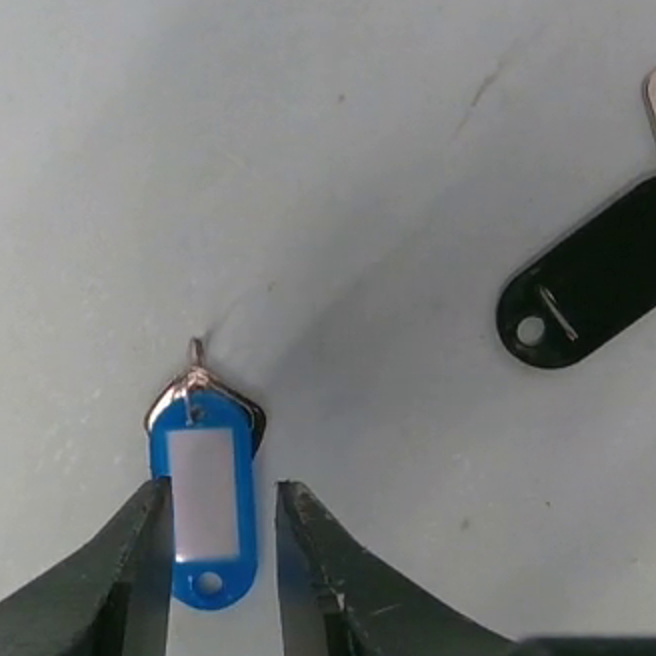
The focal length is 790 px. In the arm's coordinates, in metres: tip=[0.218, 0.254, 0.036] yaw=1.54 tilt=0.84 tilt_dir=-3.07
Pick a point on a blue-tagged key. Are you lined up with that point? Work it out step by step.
Blue-tagged key: pixel (205, 427)
Spot straight below the gripper: (234, 484)
Offset right in the picture: about -0.006 m
Offset up in the picture: about 0.013 m
Picture right, in the arm's axes = (cos(yaw), sin(yaw)) = (cos(1.54), sin(1.54)) = (0.031, 1.000)
Picture up, in the arm's axes = (-sin(yaw), cos(yaw)) = (-1.000, 0.031)
Move = offset right * picture right + offset up * picture up = -0.006 * (0.031, 1.000) + 0.013 * (-1.000, 0.031) = (-0.013, -0.006) m
Goal = tip + move = (0.218, 0.254) + (-0.013, -0.006) = (0.205, 0.248) m
Length of the move = sqrt((-0.013)^2 + (-0.006)^2) = 0.014 m
Lined up (within 0.02 m)? 0.014 < 0.02, so yes
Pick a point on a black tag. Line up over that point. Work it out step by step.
Black tag: pixel (645, 247)
Spot straight below the gripper: (234, 484)
Offset right in the picture: about 0.083 m
Offset up in the picture: about 0.049 m
Picture right, in the arm's axes = (cos(yaw), sin(yaw)) = (cos(1.54), sin(1.54)) = (0.031, 1.000)
Picture up, in the arm's axes = (-sin(yaw), cos(yaw)) = (-1.000, 0.031)
Move = offset right * picture right + offset up * picture up = 0.083 * (0.031, 1.000) + 0.049 * (-1.000, 0.031) = (-0.046, 0.085) m
Goal = tip + move = (0.218, 0.254) + (-0.046, 0.085) = (0.172, 0.339) m
Length of the move = sqrt((-0.046)^2 + 0.085^2) = 0.097 m
Lined up before moving (within 0.02 m)? 0.097 >= 0.02, so no
